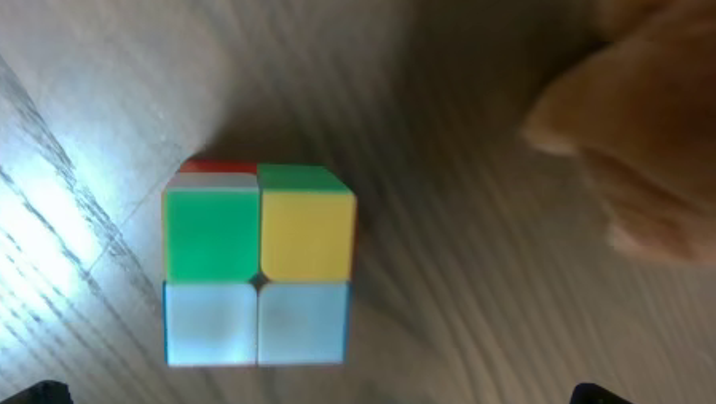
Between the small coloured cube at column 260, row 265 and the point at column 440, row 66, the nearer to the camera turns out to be the small coloured cube at column 260, row 265.
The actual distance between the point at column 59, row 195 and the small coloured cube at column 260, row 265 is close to 8.4 cm.
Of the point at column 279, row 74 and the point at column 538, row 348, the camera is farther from the point at column 538, row 348.
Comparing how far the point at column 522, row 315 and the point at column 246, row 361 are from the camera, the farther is the point at column 522, row 315.
